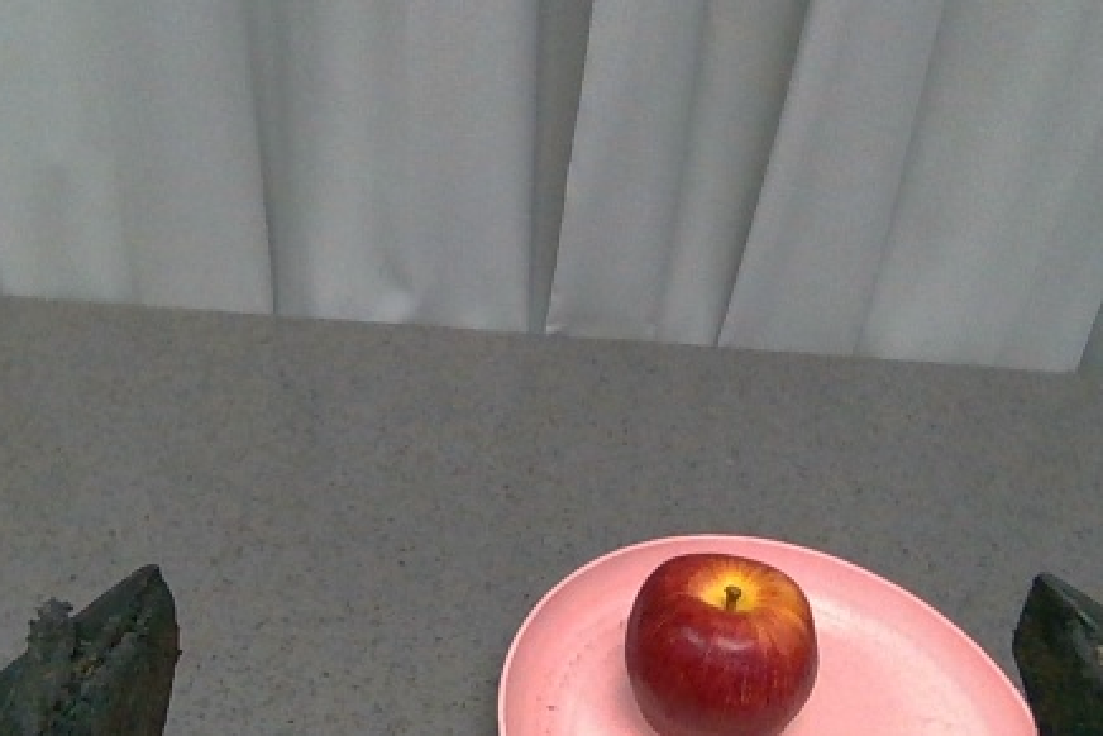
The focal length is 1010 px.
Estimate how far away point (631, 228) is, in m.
0.693
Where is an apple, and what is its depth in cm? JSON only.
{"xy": [717, 631], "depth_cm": 39.5}
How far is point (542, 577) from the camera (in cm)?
52.6
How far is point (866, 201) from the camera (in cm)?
66.6
